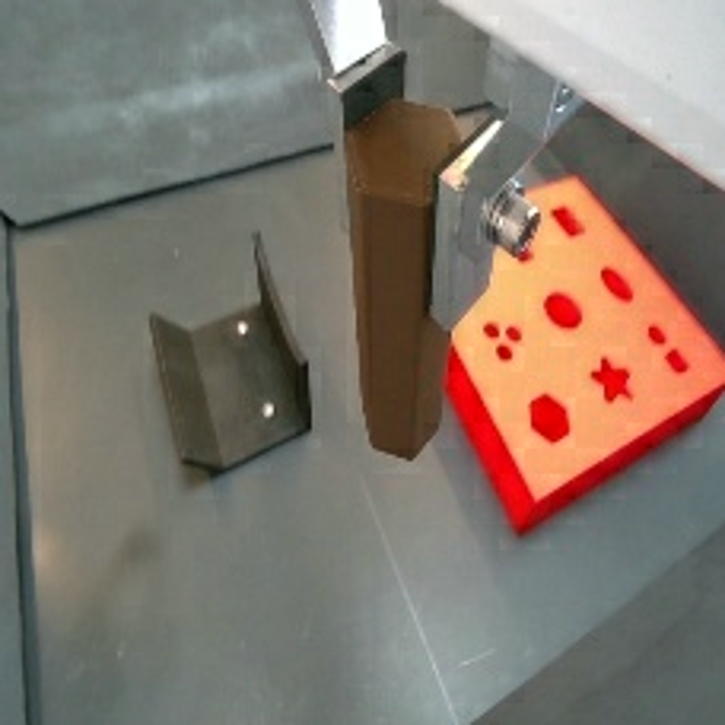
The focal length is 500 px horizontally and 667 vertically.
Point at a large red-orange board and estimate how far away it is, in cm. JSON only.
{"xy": [577, 360], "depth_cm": 43.0}
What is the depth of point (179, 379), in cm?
41.4
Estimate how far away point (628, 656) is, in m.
0.333
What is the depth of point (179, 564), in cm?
36.9
